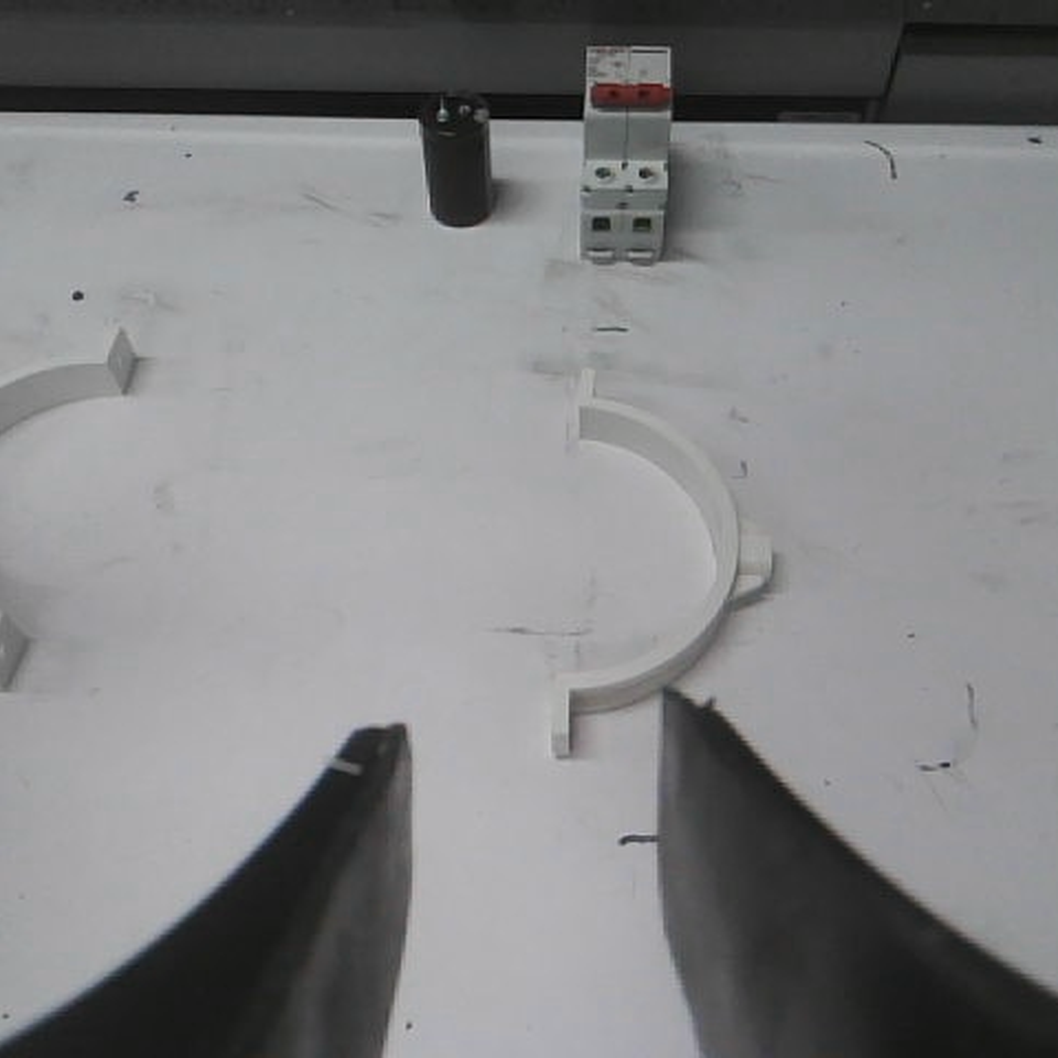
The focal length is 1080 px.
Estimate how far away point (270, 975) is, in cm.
7.0
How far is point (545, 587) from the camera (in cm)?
39.3
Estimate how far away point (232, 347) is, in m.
0.461
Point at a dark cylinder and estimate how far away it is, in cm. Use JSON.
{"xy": [455, 115], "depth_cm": 45.8}
